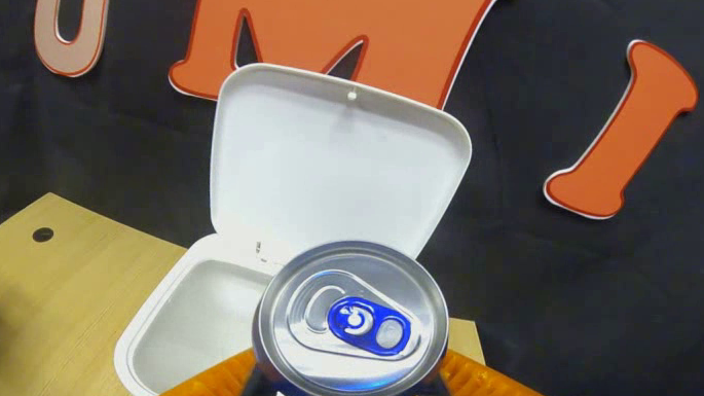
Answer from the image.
more remote of the spot at pixel <189, 152> and the spot at pixel <296, 219> - the spot at pixel <189, 152>
distant one of the spot at pixel <476, 295>, the spot at pixel <367, 24> - the spot at pixel <476, 295>
depth at the spot at pixel <518, 218> - 0.44 m
nearer item, the spot at pixel <595, 343> vs the spot at pixel <261, 193> - the spot at pixel <261, 193>
point-to-point distance the spot at pixel <367, 24>–the spot at pixel <595, 343> - 0.76 m
